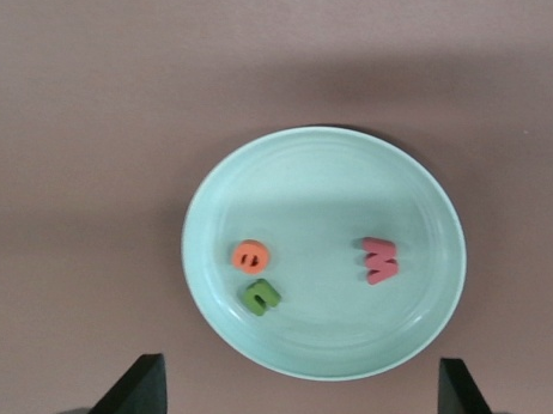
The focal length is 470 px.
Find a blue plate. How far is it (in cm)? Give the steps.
Position in the image: (311, 190)
Endpoints: (183, 253), (465, 253)
Size in pixels = 465 − 183 = 282 px
Real size ≈ 19.6 cm
Depth = focal length × real size ÷ size in pixels = 470 × 19.6 ÷ 282 = 32.7 cm
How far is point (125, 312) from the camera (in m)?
0.385
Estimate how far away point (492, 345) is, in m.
0.363
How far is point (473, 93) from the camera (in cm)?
30.0
